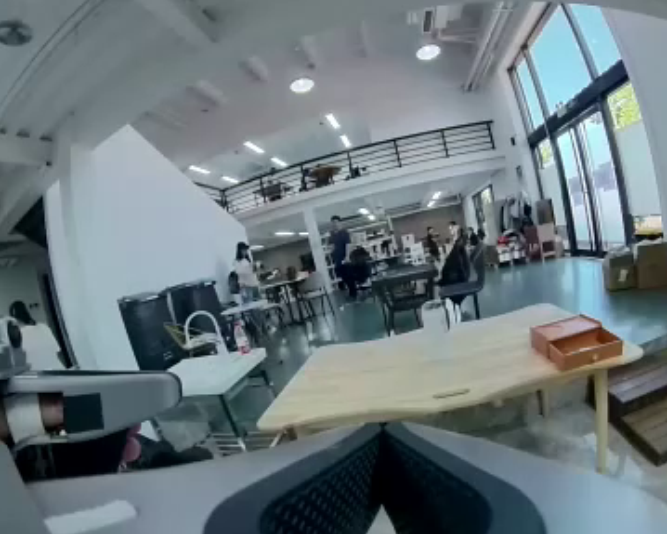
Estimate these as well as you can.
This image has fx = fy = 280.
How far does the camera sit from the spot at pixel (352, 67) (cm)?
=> 626
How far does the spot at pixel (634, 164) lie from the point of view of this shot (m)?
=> 2.22
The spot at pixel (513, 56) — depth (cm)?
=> 425
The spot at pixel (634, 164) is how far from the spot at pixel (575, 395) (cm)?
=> 326
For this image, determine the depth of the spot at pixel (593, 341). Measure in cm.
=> 70
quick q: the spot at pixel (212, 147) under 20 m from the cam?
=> Yes.
